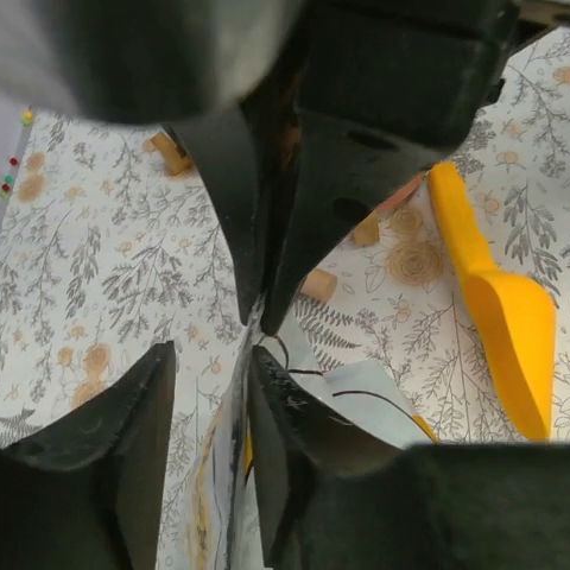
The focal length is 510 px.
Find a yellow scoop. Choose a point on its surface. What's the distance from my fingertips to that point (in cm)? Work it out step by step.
Where the fingertips would meet: pixel (207, 354), depth ≈ 14.9 cm
Yellow scoop: pixel (507, 302), depth ≈ 32.8 cm
Forward = object depth − fingertip depth = 32.8 − 14.9 = 17.9 cm
Right of the fingertips ≈ 19.1 cm
Down from the fingertips ≈ -1.1 cm
Total distance = √(forward² + right² + down²) = √(17.9² + 19.1² + (-1.1)²) = 26.2 cm
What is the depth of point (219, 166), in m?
0.103
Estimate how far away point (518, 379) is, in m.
0.313
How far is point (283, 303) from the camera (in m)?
0.145
